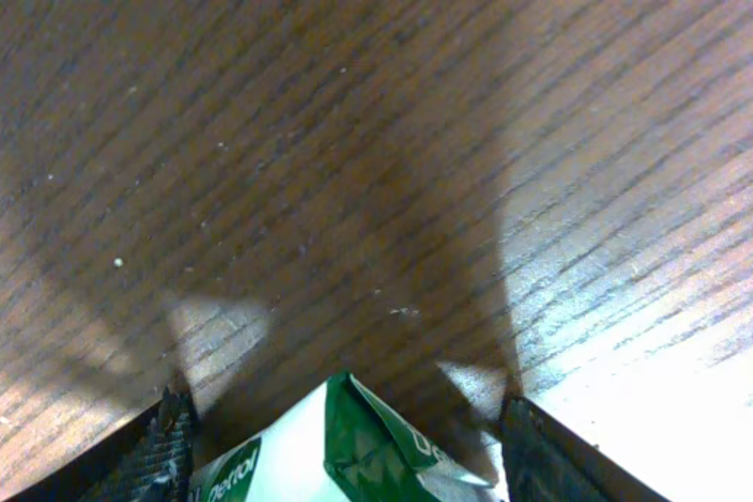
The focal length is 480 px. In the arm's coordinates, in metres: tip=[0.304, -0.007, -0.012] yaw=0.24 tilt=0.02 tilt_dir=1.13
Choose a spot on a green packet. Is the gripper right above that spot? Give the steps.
Green packet: pixel (340, 466)
Spot straight below the gripper: (346, 424)
Offset right in the image ≈ -0.001 m
Offset up in the image ≈ 0.016 m (as if seen from straight overhead; perspective puts the point's pixel below the landing spot)
Image right, in the arm's axes = (cos(yaw), sin(yaw)) = (cos(0.24), sin(0.24)) = (0.971, 0.238)
Image up, in the arm's axes = (-sin(yaw), cos(yaw)) = (-0.238, 0.971)
Move = offset right * image right + offset up * image up = -0.001 * (0.971, 0.238) + 0.016 * (-0.238, 0.971) = (-0.005, 0.015) m
Target = tip + move = (0.304, -0.007) + (-0.005, 0.015) = (0.299, 0.008) m
Distance to move = sqrt((-0.005)^2 + 0.015^2) = 0.016 m
Lined up (within 0.02 m)? 0.016 < 0.02, so yes
